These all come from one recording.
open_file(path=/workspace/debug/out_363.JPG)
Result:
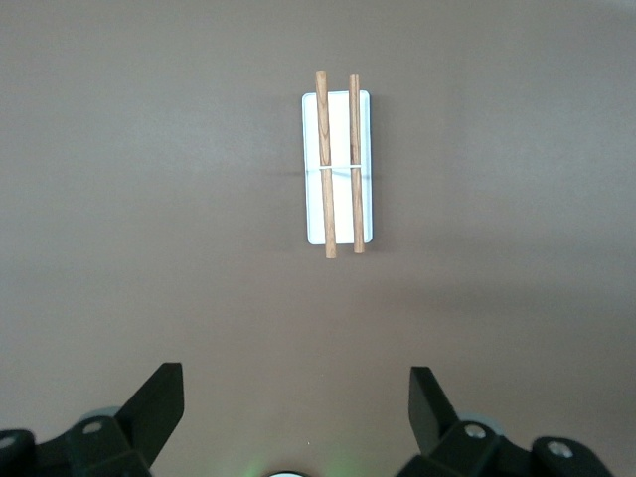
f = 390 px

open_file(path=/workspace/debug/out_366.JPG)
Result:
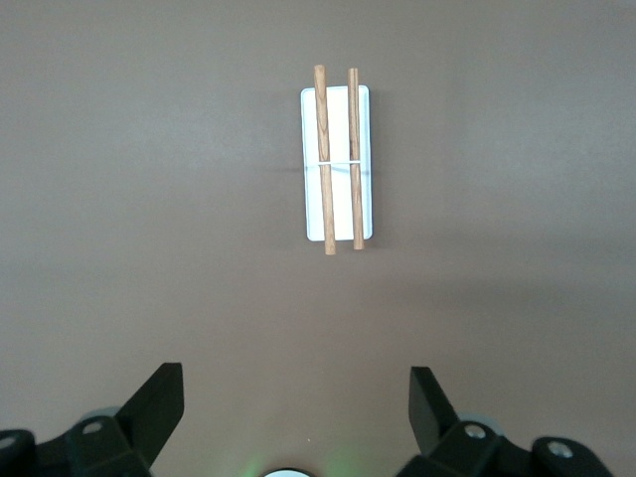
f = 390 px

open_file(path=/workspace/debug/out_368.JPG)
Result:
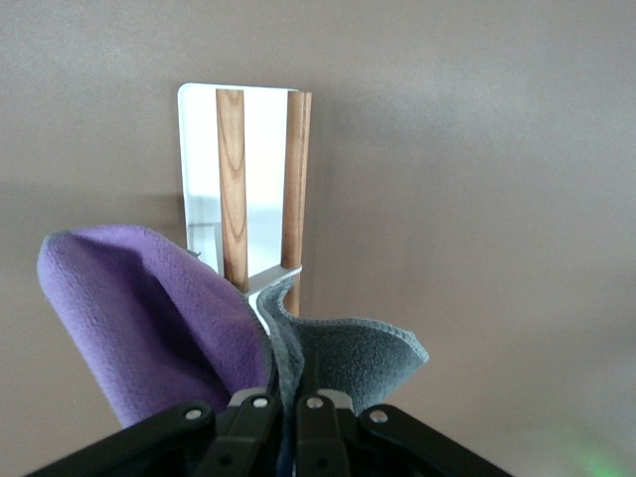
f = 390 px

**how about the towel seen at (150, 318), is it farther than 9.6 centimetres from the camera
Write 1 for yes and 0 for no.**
1

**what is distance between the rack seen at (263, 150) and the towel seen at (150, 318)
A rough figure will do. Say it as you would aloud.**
Nineteen centimetres

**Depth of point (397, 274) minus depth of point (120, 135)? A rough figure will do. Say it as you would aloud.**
Twelve centimetres

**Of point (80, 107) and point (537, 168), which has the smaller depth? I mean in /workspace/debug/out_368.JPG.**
Point (80, 107)

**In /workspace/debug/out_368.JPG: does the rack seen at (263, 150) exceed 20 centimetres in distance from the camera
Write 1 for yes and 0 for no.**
1

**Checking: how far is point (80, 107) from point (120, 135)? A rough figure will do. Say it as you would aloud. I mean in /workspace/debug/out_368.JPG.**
Three centimetres

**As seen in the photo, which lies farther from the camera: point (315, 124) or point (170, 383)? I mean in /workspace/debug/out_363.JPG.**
Point (315, 124)

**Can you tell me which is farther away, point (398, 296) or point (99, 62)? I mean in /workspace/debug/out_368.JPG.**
Point (398, 296)

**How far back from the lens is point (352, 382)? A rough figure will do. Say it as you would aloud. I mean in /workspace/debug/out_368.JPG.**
Sixteen centimetres

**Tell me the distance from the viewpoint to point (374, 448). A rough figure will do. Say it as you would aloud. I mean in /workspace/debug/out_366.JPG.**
Sixty-nine centimetres

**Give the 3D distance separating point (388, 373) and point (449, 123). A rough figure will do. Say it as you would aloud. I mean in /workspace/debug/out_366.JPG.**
Forty-three centimetres

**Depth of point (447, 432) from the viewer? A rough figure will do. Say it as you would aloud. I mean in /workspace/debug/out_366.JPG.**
Eleven centimetres

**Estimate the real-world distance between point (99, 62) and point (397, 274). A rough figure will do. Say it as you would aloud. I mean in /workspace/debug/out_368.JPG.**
Thirty-three centimetres

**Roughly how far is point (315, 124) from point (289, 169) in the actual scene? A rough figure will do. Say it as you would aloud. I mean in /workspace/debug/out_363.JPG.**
Eight centimetres

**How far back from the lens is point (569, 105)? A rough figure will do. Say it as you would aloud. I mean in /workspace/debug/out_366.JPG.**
Fifty-nine centimetres

